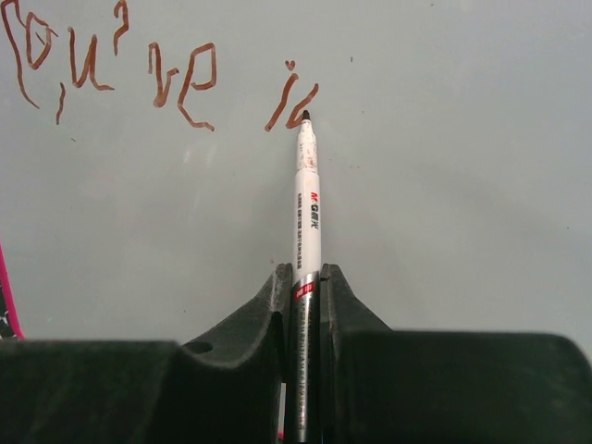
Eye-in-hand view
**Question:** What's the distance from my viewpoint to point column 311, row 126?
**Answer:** That's 171 millimetres.

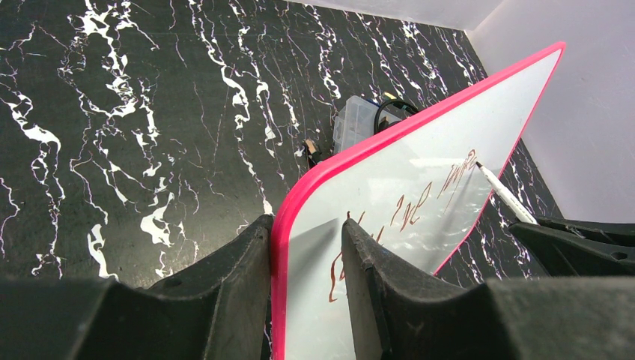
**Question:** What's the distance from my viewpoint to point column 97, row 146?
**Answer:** That's 331 millimetres.

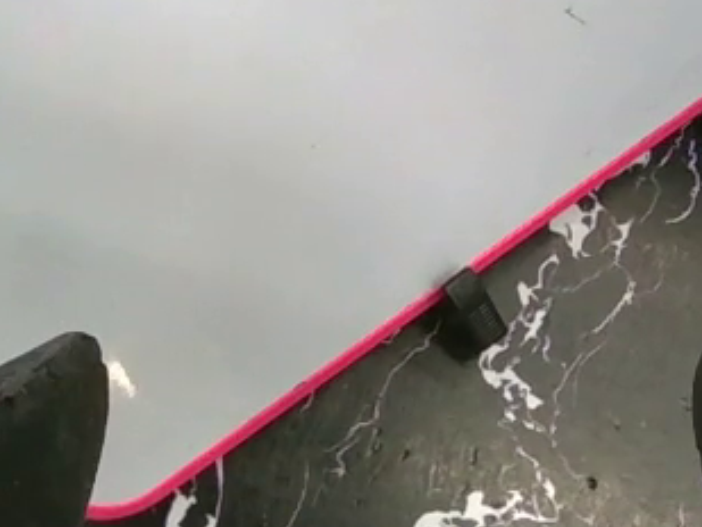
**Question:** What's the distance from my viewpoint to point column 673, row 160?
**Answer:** That's 408 millimetres.

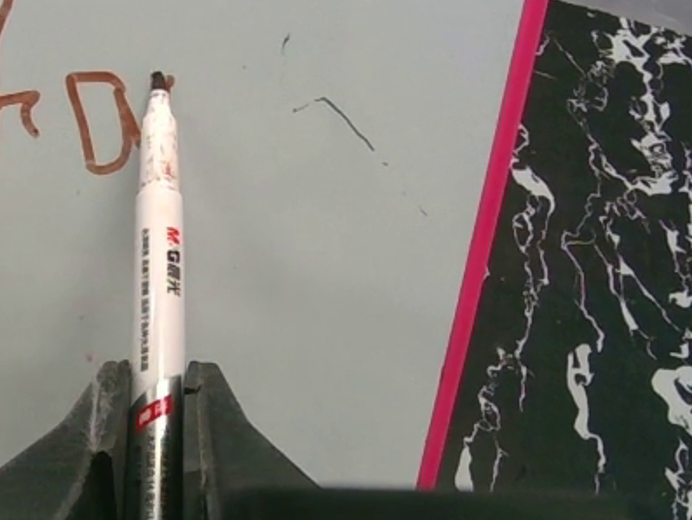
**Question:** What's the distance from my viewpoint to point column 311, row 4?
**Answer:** That's 175 millimetres.

